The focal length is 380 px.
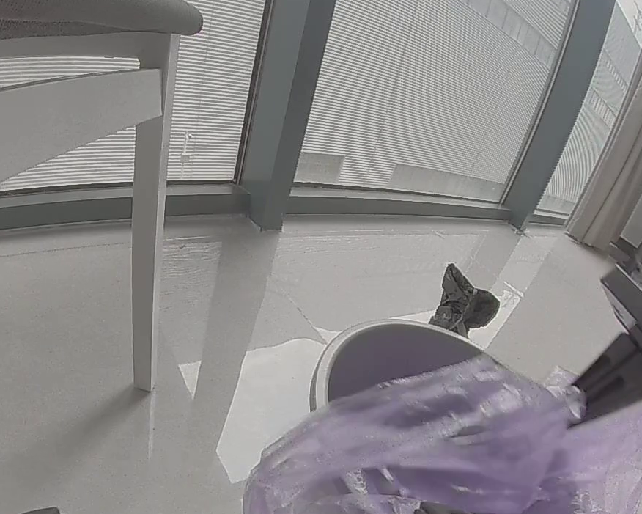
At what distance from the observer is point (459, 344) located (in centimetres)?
35.1

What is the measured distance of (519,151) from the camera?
1.726 meters

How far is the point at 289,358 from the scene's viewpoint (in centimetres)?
60.0

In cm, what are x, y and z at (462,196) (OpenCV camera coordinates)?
(61.2, -26.7, 166.4)

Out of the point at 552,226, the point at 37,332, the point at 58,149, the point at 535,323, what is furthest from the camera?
the point at 552,226

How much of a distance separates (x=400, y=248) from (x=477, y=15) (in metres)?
0.850

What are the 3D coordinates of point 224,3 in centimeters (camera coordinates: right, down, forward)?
(-18.8, -59.0, 78.5)

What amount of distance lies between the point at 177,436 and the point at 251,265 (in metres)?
0.452

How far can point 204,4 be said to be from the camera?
0.762 meters

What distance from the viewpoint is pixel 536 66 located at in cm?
148.9

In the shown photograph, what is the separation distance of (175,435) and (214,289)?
0.333 m

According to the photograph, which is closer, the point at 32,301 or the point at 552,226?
the point at 32,301

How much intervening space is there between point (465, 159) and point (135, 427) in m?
1.522

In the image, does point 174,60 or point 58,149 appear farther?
point 174,60

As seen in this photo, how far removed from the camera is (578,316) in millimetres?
1198

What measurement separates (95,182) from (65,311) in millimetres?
413

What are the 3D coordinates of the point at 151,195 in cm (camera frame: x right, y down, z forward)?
(-15.4, -6.1, 33.0)

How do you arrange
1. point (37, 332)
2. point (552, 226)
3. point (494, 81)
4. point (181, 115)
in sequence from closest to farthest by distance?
point (37, 332)
point (181, 115)
point (494, 81)
point (552, 226)

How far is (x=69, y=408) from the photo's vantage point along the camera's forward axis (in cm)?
37.9

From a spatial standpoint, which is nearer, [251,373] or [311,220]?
[251,373]

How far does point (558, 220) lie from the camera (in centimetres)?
222.8

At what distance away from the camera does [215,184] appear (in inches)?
38.90

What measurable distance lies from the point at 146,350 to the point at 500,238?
5.000 ft
